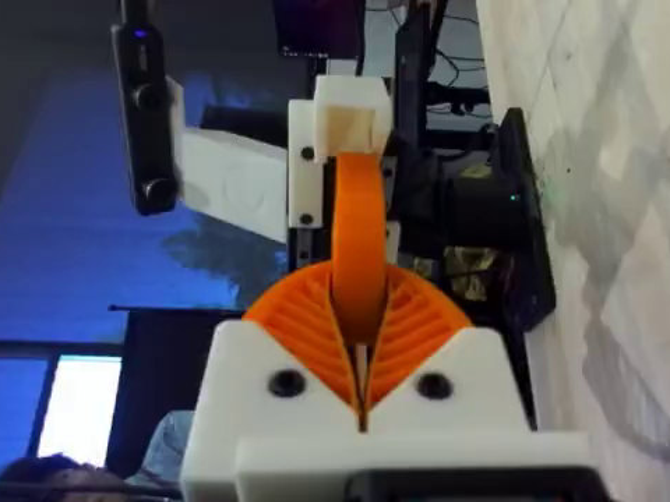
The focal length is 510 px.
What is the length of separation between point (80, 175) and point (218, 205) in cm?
246.4

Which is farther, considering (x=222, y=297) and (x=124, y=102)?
(x=222, y=297)

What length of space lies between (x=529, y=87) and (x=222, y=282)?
2.140 m

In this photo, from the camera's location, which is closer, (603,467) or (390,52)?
(603,467)

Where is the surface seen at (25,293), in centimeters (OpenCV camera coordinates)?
(-143.9, 19.8, 241.7)

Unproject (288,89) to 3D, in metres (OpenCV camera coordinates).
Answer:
(-0.234, -0.812, 2.562)

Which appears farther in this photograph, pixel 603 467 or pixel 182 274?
pixel 182 274

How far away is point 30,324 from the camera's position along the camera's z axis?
2.400 meters

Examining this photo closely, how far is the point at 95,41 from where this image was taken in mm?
2580

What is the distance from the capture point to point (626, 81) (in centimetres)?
30.1

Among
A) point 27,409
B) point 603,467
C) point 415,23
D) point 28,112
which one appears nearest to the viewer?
point 603,467

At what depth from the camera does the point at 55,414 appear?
2316 mm

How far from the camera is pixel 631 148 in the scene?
0.292m

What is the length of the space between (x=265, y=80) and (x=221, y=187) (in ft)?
7.861

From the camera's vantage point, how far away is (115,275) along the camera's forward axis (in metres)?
2.442

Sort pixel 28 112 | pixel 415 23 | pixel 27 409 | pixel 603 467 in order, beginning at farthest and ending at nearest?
pixel 28 112 > pixel 27 409 > pixel 415 23 > pixel 603 467

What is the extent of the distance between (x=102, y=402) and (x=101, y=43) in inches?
68.83

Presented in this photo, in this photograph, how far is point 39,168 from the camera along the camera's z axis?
8.158 feet

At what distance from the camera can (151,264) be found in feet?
8.050

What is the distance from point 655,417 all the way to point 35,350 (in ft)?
8.681

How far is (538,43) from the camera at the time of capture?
43.4 centimetres

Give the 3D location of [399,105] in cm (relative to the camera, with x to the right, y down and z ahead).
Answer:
(14.7, -33.0, 114.4)

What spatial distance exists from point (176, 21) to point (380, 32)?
1.053 m
